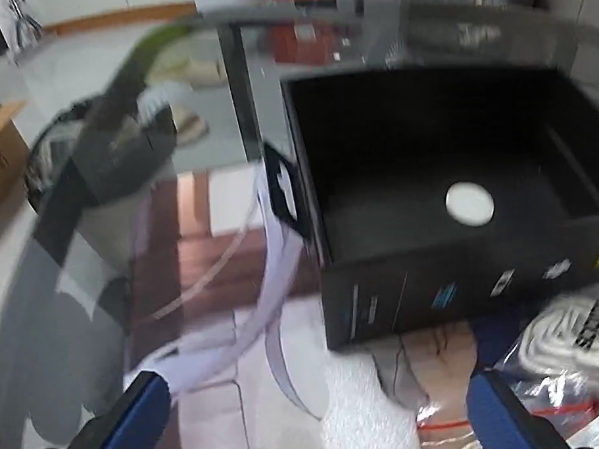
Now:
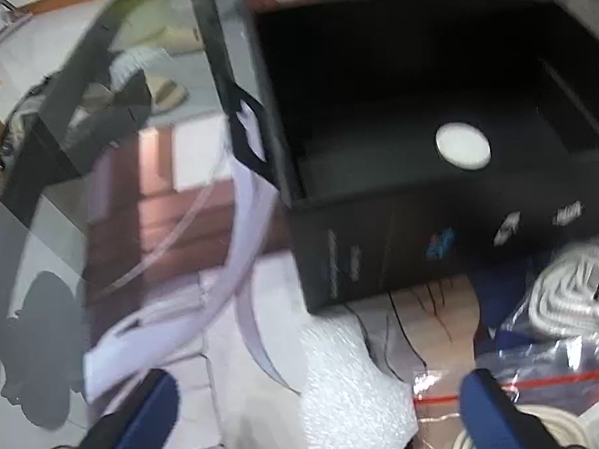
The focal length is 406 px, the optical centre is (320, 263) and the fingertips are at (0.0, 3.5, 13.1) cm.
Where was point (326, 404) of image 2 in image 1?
[343, 426]
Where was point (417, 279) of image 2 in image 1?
[424, 323]
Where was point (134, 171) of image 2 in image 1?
[173, 214]
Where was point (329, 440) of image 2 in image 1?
out of view
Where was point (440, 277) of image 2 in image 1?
[444, 322]
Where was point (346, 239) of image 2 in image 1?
[366, 291]
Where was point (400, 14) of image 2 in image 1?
[416, 84]
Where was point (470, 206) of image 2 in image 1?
[472, 264]
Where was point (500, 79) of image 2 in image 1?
[505, 141]
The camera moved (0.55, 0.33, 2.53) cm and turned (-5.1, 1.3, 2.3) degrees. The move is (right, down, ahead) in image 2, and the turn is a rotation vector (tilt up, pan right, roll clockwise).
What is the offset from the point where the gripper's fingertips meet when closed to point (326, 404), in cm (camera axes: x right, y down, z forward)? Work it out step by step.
In image 1: (343, 426)
Lens distortion: too large to triangulate
Depth ≈ 13.9 cm
Right of the camera ≈ 0.2 cm
Down from the camera ≈ 5.0 cm
From the fingertips = (right, down, depth) − fingertips = (0.2, 5.0, 13.9) − (0.0, 3.5, 13.1) = (0.2, 1.5, 0.8) cm
Would the fingertips close on that exact spot? maybe
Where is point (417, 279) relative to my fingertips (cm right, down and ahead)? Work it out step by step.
In image 1: (424, 323)
Lens distortion: small
With the camera's turn undone = (424, 323) rotated by (5.1, -1.3, -2.3) degrees = (415, 282)
Parallax in y = 282 − 279 = 3 px, too small to triangulate
Depth ≈ 15.0 cm
Right of the camera = (x − centre x) × depth / focal length = (417 − 320) × 15.0 / 406 = 3.6 cm
Down from the camera = (y − centre y) × depth / focal length = (279 − 263) × 15.0 / 406 = 0.6 cm
From the fingertips = (right, down, depth) − fingertips = (3.6, 0.6, 15.0) − (0.0, 3.5, 13.1) = (3.6, -2.9, 1.9) cm
Would the fingertips close on that exact spot? no
